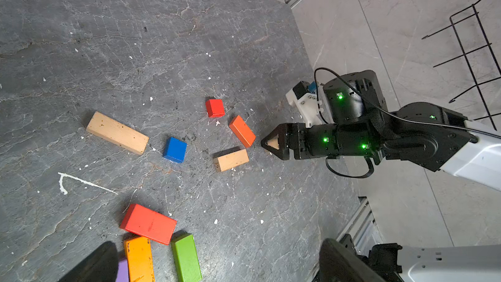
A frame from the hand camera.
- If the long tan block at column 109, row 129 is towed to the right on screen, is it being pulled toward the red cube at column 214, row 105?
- Yes.
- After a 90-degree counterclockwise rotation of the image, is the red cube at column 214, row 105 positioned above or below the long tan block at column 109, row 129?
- Above.
